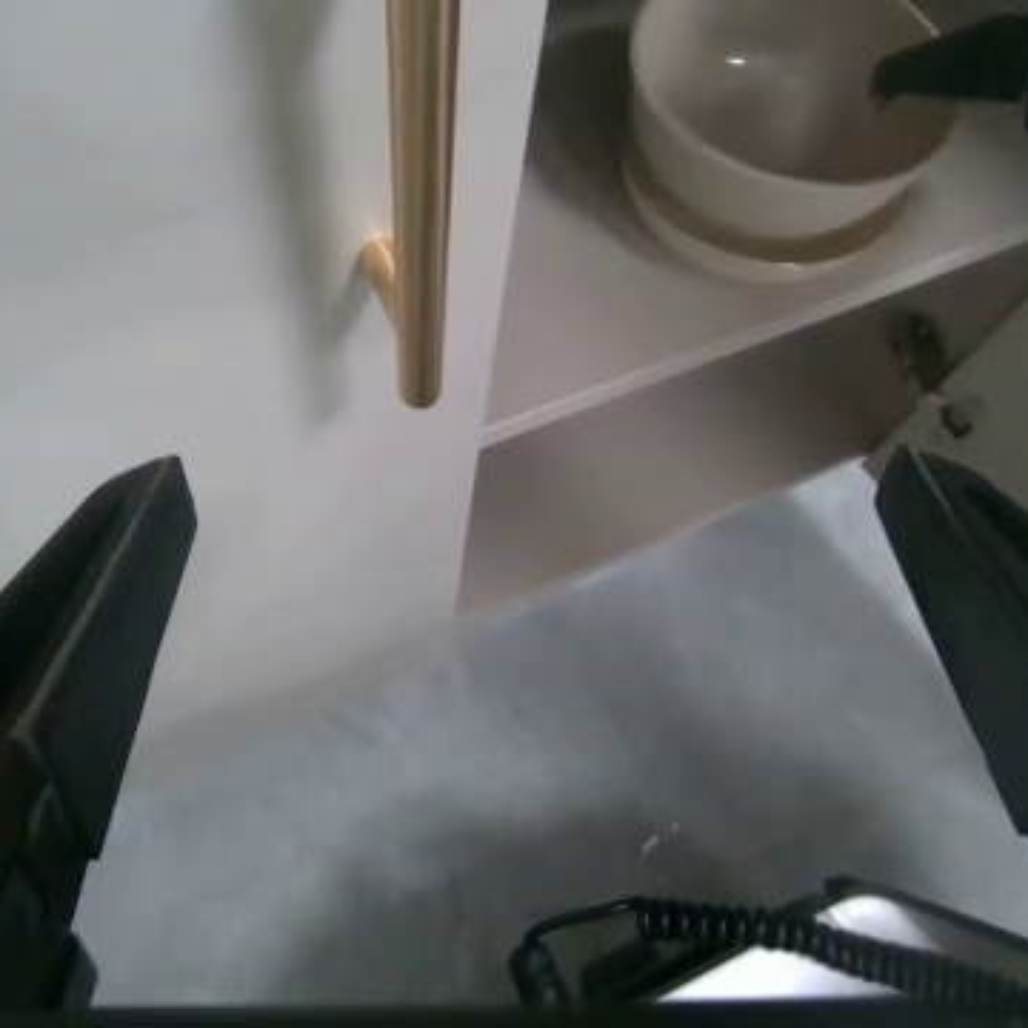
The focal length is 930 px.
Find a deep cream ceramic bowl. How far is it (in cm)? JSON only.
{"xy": [775, 104], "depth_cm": 47.6}
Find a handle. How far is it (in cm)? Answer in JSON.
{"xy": [406, 255], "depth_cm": 19.6}
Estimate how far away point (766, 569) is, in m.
0.828
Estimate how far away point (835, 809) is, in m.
0.770
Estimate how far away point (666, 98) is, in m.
0.468
